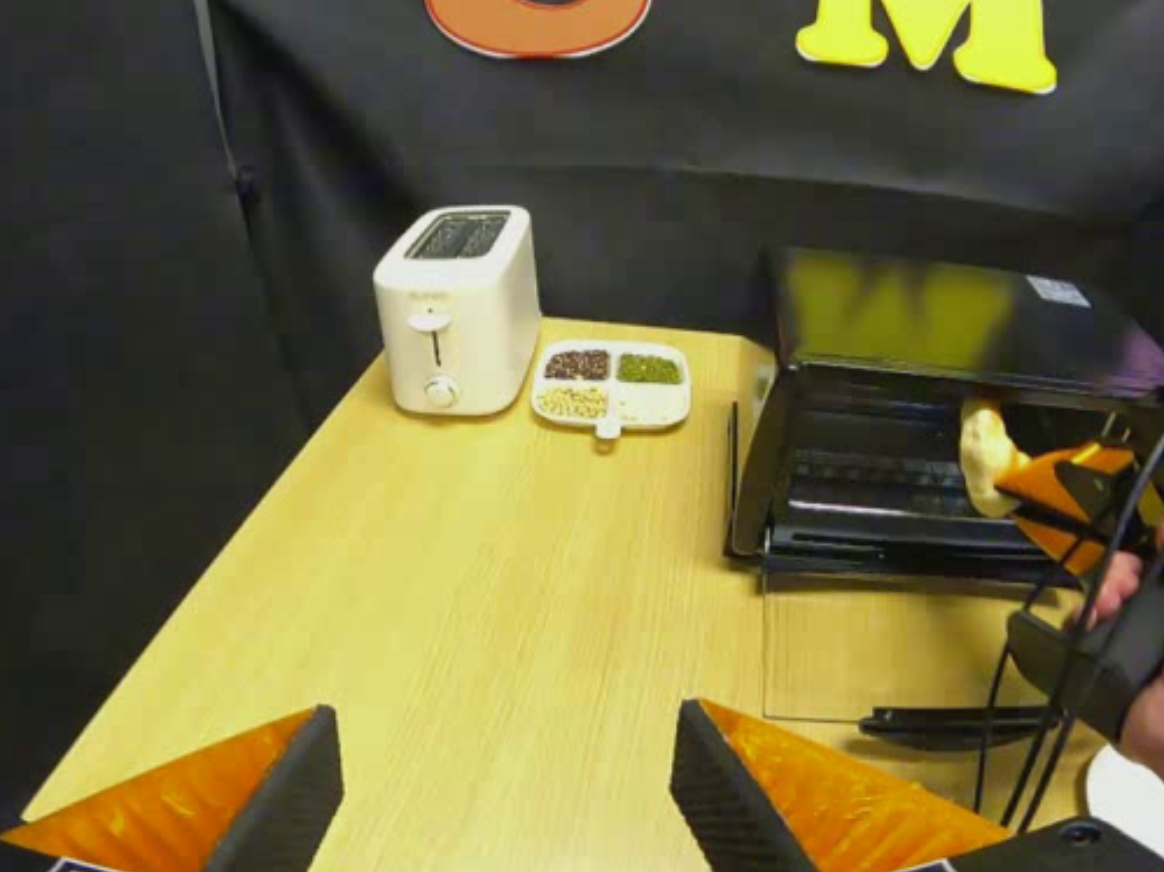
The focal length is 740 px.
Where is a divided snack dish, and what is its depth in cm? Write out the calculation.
Position in the image: (609, 385)
Endpoints: (528, 390), (693, 390)
Apparent span = 693 - 528 = 165 px
Real span ≈ 15.5 cm
Depth = focal length × real span / apparent span = 740 × 15.5 / 165 = 69.5 cm
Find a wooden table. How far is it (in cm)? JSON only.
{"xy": [488, 600], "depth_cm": 48.0}
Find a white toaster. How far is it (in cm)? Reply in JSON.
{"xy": [456, 308], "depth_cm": 59.8}
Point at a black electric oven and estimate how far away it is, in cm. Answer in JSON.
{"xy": [943, 355], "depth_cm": 40.0}
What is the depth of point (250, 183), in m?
0.831
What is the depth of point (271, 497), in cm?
56.6
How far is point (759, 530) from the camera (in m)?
0.473
